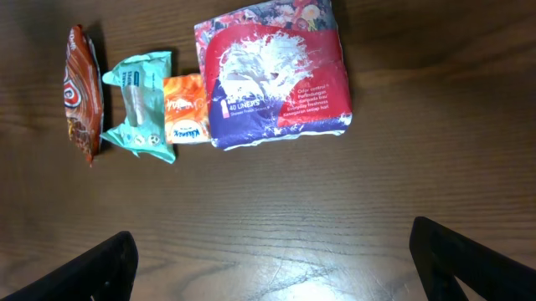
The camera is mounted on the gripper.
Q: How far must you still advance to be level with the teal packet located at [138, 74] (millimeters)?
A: about 229 mm
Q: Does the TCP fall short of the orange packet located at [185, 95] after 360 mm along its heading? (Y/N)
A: N
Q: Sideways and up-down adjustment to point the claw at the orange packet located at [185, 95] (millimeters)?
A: left by 85 mm, up by 4 mm
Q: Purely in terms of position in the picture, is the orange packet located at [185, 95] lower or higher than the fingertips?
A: higher
